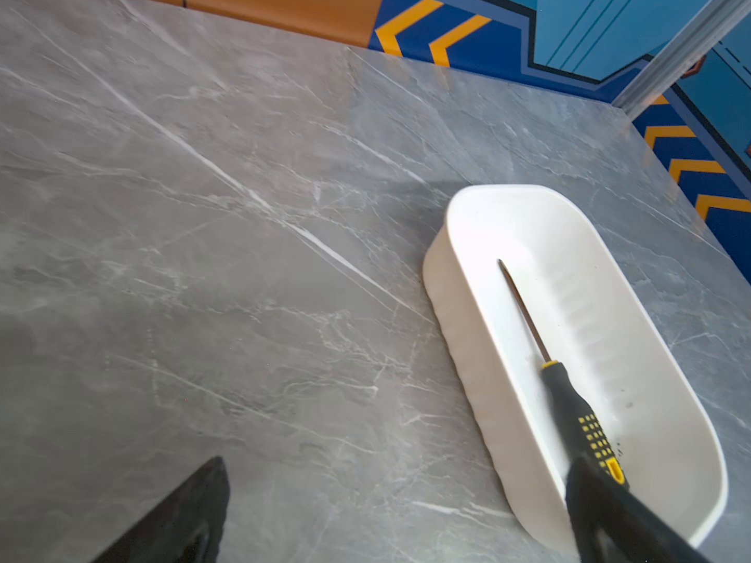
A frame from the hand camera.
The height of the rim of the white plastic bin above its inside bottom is 6.4 cm.
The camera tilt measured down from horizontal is 55 deg.
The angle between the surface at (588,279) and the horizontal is 80 deg.
